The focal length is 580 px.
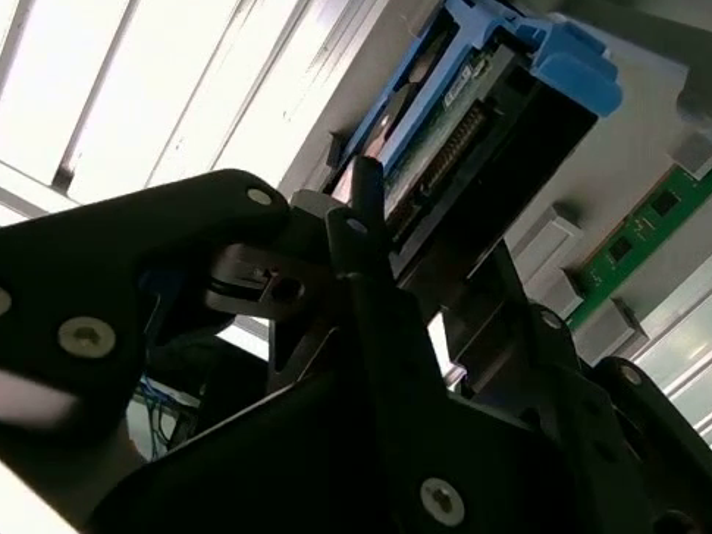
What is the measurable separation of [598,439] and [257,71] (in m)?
0.224

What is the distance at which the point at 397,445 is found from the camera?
6.9cm

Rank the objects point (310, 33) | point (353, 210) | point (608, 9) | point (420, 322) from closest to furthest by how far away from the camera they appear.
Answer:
point (420, 322)
point (353, 210)
point (608, 9)
point (310, 33)

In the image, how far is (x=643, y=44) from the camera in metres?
0.155

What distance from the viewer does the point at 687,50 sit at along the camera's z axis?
0.135m

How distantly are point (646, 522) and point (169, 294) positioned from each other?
3.08 inches

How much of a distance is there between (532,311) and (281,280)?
0.172 feet

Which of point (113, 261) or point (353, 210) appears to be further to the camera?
point (353, 210)

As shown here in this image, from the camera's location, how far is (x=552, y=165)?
0.380 ft

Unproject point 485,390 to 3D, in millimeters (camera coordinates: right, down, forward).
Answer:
(27, 25, 119)

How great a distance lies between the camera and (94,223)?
85 mm

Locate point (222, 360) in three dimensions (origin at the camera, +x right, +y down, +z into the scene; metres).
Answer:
(-0.279, 0.195, 1.229)

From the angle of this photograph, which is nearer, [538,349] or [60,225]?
[60,225]

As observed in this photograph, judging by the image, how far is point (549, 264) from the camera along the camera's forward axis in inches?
11.30

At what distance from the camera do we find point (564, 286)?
11.38 inches

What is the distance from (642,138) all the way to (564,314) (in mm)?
90

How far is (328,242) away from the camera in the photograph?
0.112 meters

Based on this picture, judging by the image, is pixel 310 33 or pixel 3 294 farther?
pixel 310 33

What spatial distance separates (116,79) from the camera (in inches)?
10.46

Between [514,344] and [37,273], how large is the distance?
0.084m

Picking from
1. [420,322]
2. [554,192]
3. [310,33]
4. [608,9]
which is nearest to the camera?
[420,322]

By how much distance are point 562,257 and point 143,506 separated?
0.260 meters

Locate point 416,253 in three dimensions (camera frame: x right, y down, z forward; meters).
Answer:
(0.014, -0.003, 0.130)
